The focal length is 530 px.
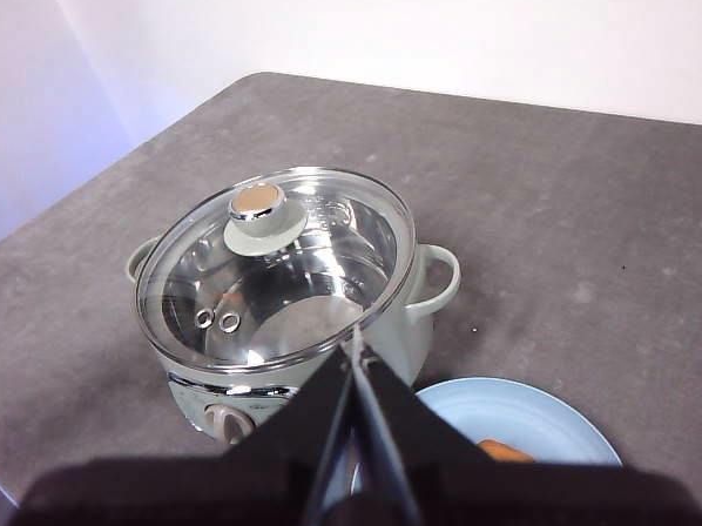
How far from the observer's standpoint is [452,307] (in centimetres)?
54.4

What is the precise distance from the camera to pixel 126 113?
58.69 inches

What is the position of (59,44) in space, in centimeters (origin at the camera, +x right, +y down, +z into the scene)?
(-73.2, -55.0, 132.9)

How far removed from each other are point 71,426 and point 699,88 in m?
0.814

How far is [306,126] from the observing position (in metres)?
0.876

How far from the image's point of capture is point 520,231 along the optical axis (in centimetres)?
60.2

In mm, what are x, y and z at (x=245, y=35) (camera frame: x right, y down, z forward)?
(-206, -447, 1038)

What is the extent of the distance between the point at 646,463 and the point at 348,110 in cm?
67.4

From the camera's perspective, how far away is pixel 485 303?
53.9 centimetres

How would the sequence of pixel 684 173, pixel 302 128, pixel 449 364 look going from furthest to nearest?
pixel 302 128
pixel 684 173
pixel 449 364

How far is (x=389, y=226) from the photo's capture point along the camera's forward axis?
0.461 metres

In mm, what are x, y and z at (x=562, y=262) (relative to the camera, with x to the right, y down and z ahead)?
(223, -1, 558)

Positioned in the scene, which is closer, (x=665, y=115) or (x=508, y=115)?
(x=665, y=115)

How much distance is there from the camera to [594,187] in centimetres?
63.0

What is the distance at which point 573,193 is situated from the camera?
2.067ft

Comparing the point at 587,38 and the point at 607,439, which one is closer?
the point at 607,439

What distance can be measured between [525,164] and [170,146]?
23.12 inches

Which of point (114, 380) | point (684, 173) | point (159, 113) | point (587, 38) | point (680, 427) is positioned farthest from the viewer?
point (159, 113)

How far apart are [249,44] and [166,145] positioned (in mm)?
289

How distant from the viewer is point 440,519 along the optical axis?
59 millimetres

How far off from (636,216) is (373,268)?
0.305 metres

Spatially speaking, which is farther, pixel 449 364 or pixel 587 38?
pixel 587 38

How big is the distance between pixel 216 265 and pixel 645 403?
39.3 cm
